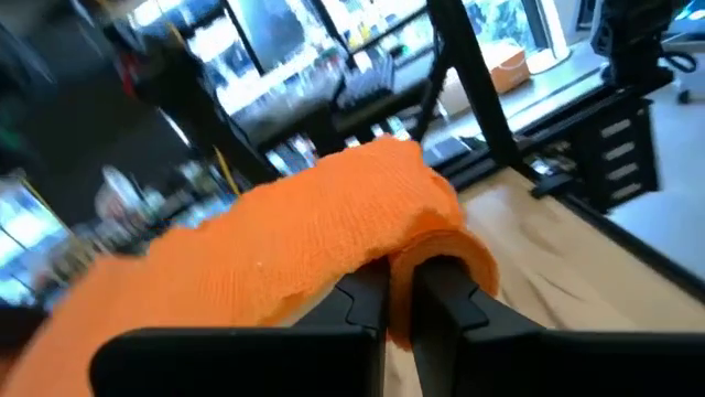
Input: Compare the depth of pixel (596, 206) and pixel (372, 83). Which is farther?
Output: pixel (372, 83)
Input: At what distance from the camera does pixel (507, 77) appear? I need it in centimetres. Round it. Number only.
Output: 279
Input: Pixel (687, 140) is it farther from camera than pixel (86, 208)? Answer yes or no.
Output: No
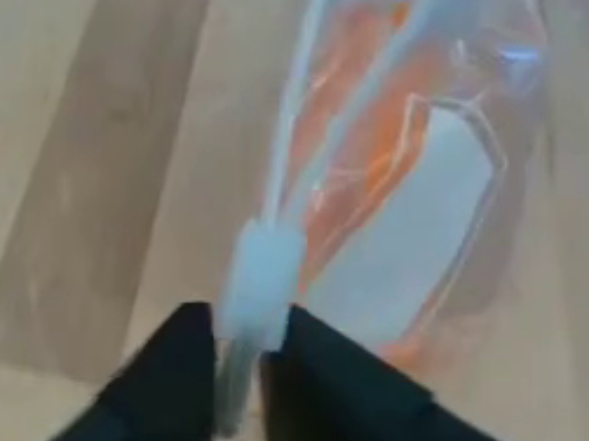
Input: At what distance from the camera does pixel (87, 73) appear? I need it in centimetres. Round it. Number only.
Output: 27
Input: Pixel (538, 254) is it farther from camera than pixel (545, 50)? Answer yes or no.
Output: No
